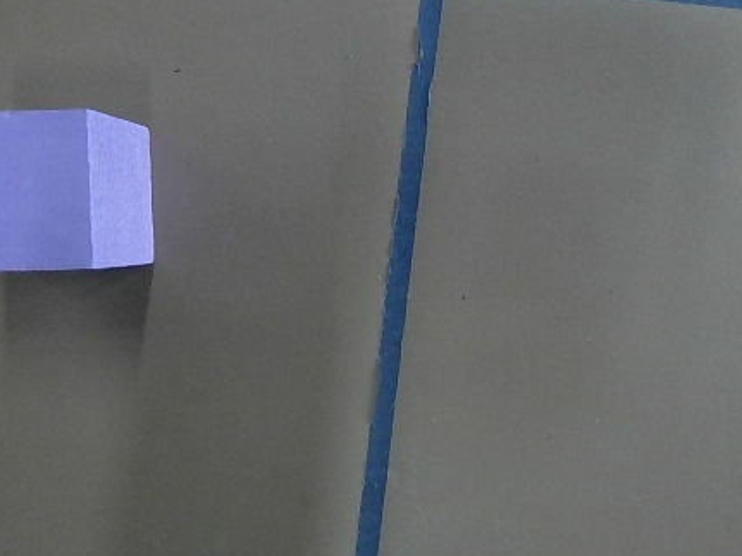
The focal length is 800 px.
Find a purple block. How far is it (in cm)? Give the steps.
Pixel: (38, 188)
Edges: (39, 111), (43, 271)
Size in the image = sqrt((43 - 39)**2 + (271 - 111)**2) = 160 px
Real size ~ 5.9 cm
Distance = focal length * real size / size in the image = 800 * 5.9 / 160 = 29.5 cm
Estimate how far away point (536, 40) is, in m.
0.35
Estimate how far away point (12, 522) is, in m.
0.35
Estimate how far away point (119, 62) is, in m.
0.35
